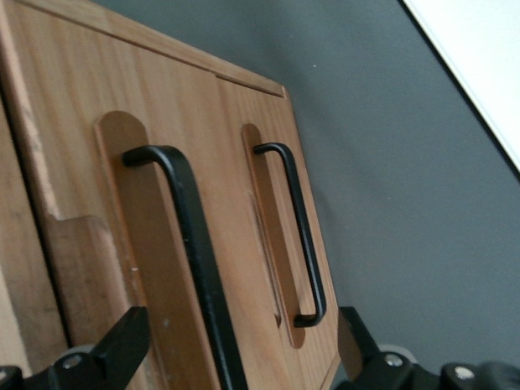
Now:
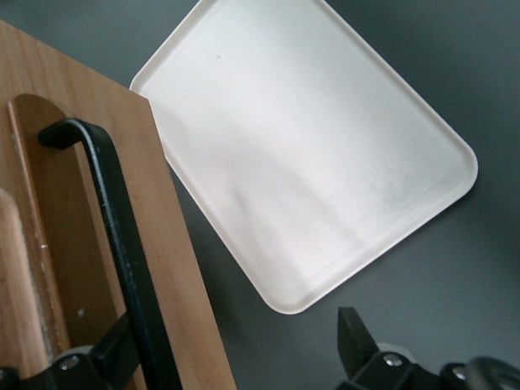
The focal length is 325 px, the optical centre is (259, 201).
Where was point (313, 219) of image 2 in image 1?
out of view
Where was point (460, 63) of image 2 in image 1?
out of view
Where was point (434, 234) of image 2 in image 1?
out of view
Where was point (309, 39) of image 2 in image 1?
out of view
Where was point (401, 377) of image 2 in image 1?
on the gripper
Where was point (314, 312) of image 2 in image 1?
out of view
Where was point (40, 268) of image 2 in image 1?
moved
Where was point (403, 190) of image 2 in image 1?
out of view
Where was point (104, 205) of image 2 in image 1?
moved
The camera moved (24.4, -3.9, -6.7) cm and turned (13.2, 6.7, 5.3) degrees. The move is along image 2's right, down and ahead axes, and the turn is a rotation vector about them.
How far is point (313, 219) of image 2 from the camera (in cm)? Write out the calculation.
Same point in image 1: out of view, so can't triangulate
Depth ~ 36.7 cm
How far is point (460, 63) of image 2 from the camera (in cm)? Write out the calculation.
Same point in image 1: out of view, so can't triangulate
Depth ~ 31.8 cm
